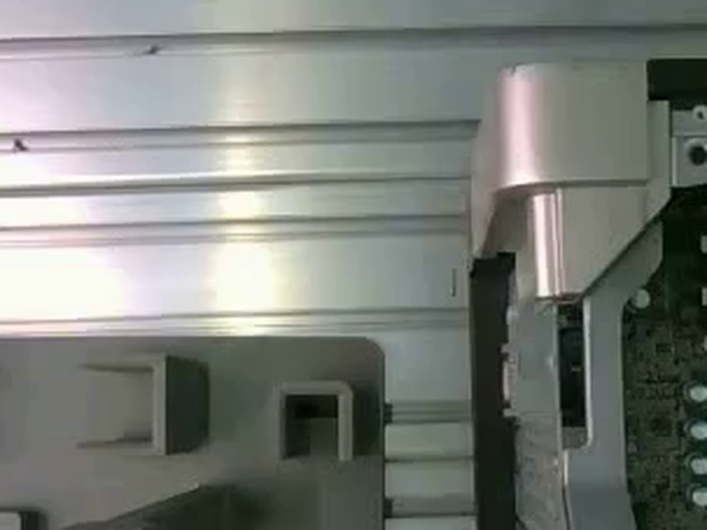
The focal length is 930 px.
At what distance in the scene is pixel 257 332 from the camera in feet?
1.301

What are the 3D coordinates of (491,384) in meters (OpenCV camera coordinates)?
(0.055, 0.048, 0.366)

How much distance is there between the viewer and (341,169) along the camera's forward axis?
404mm

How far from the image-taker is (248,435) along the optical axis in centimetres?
38.5

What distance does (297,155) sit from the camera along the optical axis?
1.333 feet

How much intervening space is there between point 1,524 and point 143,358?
95 millimetres

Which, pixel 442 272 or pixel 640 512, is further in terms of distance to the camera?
pixel 442 272

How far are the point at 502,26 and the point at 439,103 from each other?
43mm

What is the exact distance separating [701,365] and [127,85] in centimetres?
26.7

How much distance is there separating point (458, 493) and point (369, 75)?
0.593ft

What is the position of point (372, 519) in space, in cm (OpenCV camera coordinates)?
(0.8, 10.5, 37.6)

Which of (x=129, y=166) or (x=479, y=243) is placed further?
(x=129, y=166)

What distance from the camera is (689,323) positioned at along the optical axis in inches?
14.23

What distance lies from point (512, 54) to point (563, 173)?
0.629ft

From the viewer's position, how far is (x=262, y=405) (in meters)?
0.387

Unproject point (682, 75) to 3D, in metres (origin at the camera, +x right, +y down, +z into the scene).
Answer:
(0.080, -0.046, 0.224)

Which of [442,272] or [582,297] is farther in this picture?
[442,272]

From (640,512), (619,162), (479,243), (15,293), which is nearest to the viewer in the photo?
(619,162)

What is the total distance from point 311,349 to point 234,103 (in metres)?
0.109

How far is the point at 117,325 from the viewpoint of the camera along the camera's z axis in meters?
0.402

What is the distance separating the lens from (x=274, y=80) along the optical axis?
411 millimetres

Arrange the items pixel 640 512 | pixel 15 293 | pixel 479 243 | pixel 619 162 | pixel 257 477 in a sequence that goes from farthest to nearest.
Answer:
pixel 15 293 → pixel 257 477 → pixel 640 512 → pixel 479 243 → pixel 619 162

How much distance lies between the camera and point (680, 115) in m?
0.224
